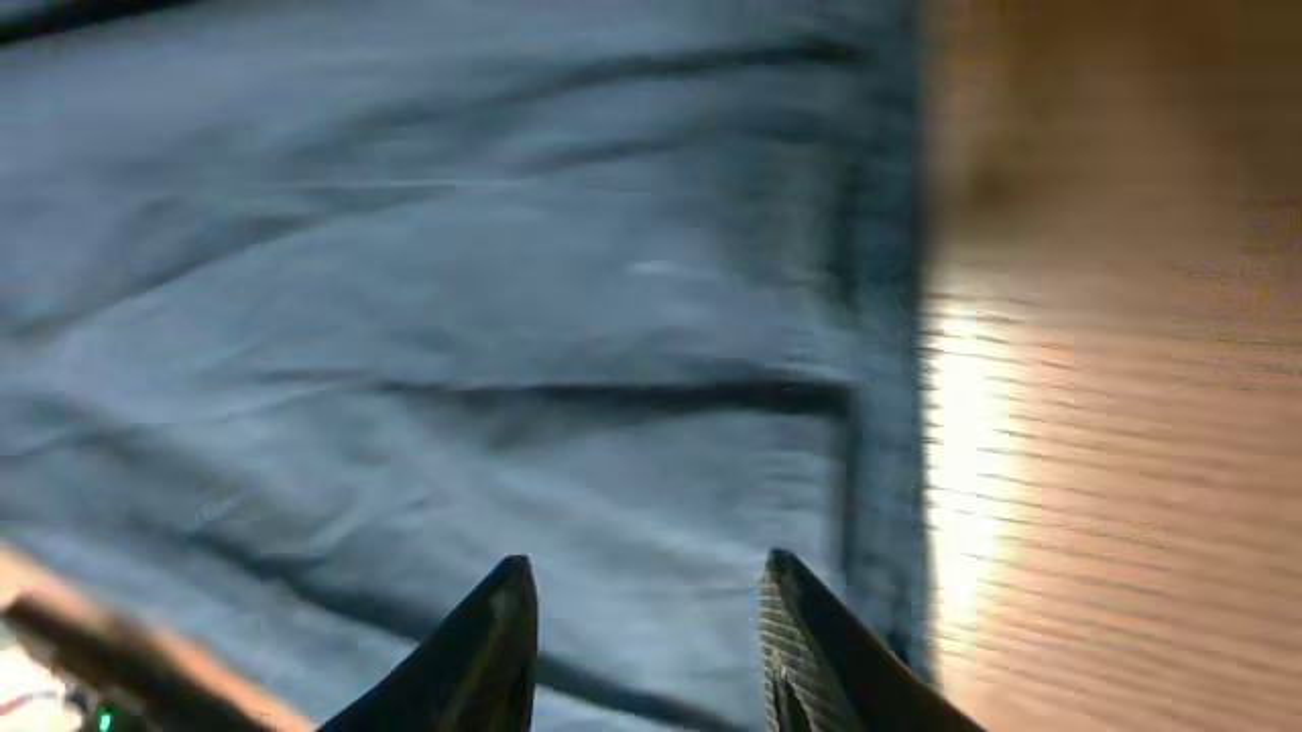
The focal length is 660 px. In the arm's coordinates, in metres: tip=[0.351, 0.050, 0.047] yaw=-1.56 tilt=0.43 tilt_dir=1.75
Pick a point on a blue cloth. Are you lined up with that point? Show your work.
Blue cloth: at (458, 273)
Going straight down, the gripper lands at: (762, 398)
Gap right in the image ≈ -0.082 m
Gap up in the image ≈ 0.016 m
Image right, in the arm's axes = (cos(yaw), sin(yaw)) = (cos(-1.56), sin(-1.56)) = (0.011, -1.000)
Image up, in the arm's axes = (-sin(yaw), cos(yaw)) = (1.000, 0.011)
Move = gap right × image right + gap up × image up = -0.082 × (0.011, -1.000) + 0.016 × (1.000, 0.011) = (0.015, 0.082) m
Target = tip + move = (0.351, 0.050) + (0.015, 0.082) = (0.366, 0.132) m
Length of the move = √(0.015² + 0.082²) = 0.083 m
Lined up (within 0.02 m)? 0.083 ≥ 0.02, so no
